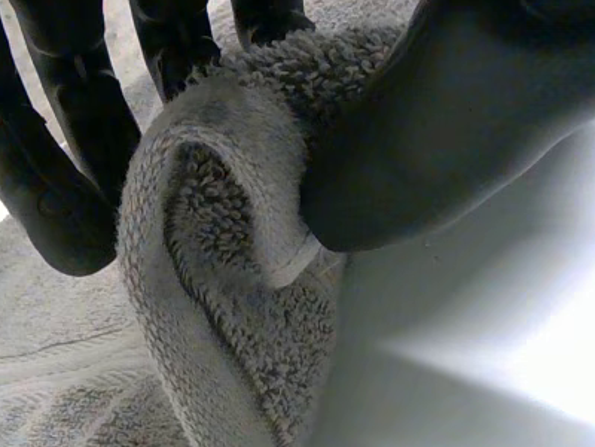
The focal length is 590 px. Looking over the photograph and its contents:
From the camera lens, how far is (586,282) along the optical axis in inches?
6.24

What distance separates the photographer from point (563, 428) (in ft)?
0.421

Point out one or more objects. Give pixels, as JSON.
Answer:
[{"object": "towel", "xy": [213, 298]}]

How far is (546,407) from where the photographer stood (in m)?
0.133

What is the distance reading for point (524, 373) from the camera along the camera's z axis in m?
0.142

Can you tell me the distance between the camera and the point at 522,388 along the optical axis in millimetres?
139

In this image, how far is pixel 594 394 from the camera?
0.132 m
